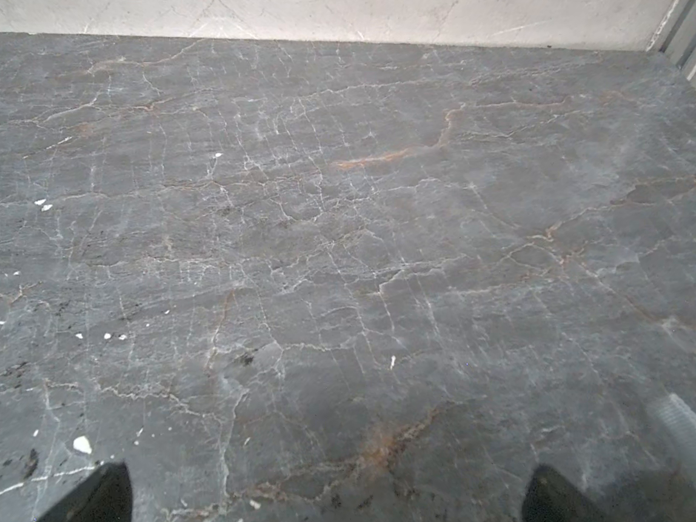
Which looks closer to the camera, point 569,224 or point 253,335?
point 253,335

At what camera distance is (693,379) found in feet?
0.634

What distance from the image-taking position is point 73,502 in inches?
3.08

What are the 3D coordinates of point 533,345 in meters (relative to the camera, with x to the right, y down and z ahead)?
(0.087, 0.037, 0.200)

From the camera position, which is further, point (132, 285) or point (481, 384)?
point (132, 285)

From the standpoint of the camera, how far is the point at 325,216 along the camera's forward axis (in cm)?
24.3

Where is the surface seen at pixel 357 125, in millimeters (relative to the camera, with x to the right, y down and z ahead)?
(6, -94, 298)

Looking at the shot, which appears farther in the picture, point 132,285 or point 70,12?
point 70,12

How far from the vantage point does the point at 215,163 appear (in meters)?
0.267

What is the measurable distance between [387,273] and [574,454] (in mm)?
109

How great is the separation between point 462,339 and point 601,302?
0.078 meters

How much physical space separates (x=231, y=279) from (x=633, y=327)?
20.3 cm

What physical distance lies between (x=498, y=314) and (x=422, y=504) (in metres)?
0.092

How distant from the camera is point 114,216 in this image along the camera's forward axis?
0.777ft

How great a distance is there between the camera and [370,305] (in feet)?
0.685

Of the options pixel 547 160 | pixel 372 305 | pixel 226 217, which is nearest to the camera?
pixel 372 305

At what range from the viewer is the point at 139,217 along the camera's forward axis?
0.237 metres

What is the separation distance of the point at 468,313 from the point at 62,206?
9.54 inches

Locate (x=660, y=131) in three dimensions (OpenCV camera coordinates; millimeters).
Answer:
(226, -88, 305)

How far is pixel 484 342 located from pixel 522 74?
0.249 meters

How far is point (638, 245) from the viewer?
0.787ft

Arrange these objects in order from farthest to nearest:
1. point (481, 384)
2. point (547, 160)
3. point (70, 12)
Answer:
point (70, 12) → point (547, 160) → point (481, 384)

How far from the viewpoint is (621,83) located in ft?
1.123
